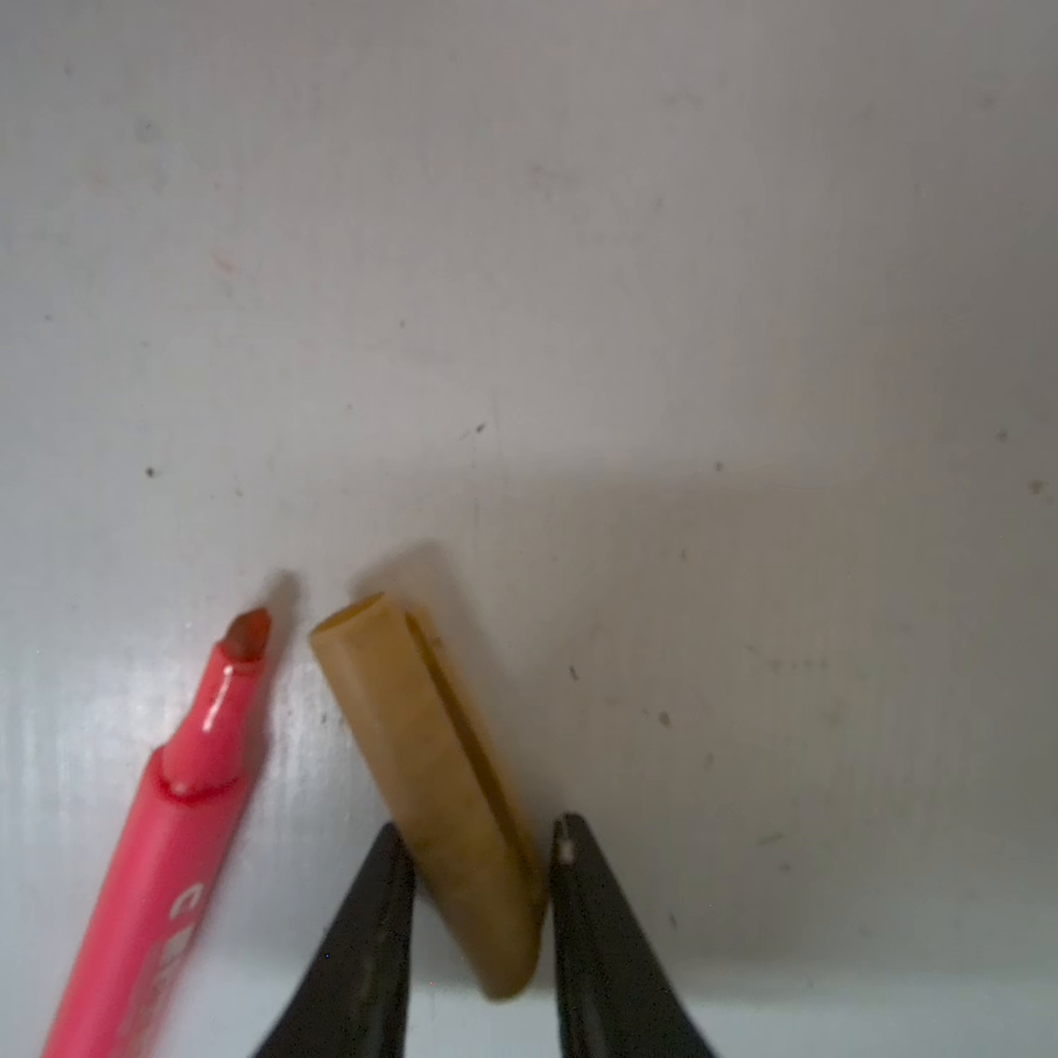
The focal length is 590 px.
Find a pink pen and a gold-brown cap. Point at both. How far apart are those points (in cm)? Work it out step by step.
Pink pen: at (183, 825), depth ≈ 8.2 cm
Gold-brown cap: at (421, 750), depth ≈ 8.3 cm
Gap across the image ≈ 3.5 cm
Depth gap = 8.3 - 8.2 = 0.1 cm
Straight-line distance = √(gap across the image² + depth gap²) = √(3.5² + 0.1²) = 3.5 cm
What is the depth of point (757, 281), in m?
0.085
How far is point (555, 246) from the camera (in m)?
0.084
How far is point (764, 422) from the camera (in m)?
0.088
